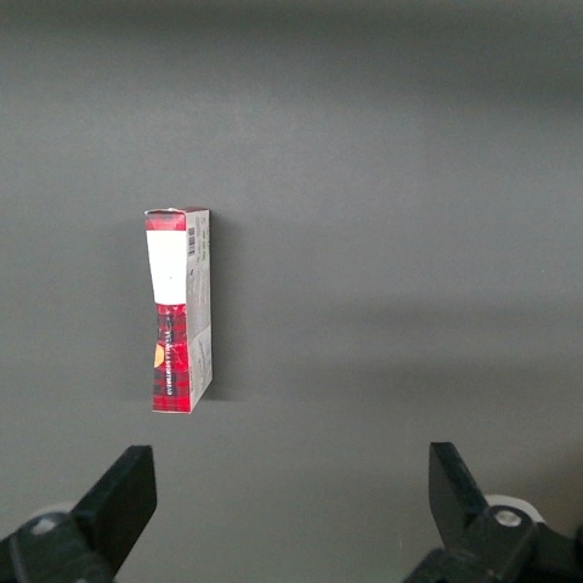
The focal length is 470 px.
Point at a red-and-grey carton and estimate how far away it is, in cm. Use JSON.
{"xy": [179, 310], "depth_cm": 44.3}
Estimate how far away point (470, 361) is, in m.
0.558
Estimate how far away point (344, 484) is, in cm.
58.5
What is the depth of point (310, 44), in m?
0.489
